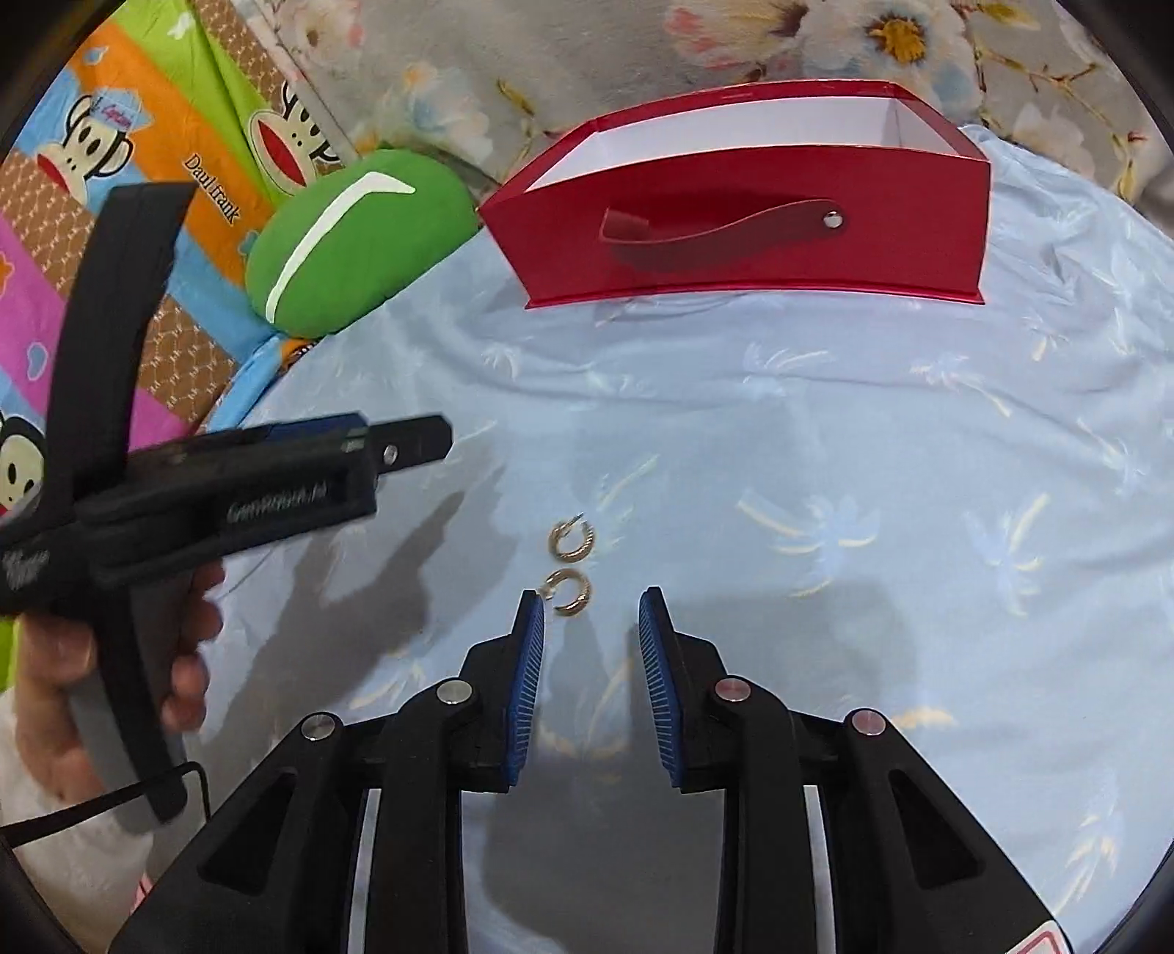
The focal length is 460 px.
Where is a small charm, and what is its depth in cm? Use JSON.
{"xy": [560, 531], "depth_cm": 18.1}
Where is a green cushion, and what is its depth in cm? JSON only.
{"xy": [344, 243], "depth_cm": 47.7}
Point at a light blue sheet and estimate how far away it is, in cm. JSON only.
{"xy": [907, 508], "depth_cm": 13.2}
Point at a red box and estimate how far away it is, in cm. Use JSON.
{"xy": [797, 183], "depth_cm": 17.9}
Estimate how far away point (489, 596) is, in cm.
17.2
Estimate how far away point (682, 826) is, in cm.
9.9
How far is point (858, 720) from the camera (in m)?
0.065
